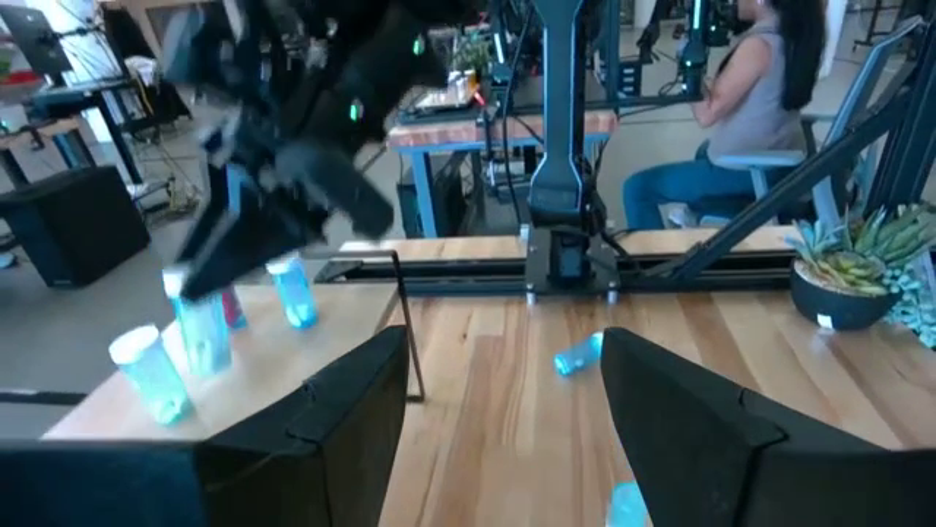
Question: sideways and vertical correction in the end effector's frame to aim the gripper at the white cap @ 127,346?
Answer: Left: 22.1cm, down: 8.8cm.

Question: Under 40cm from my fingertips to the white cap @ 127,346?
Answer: Yep.

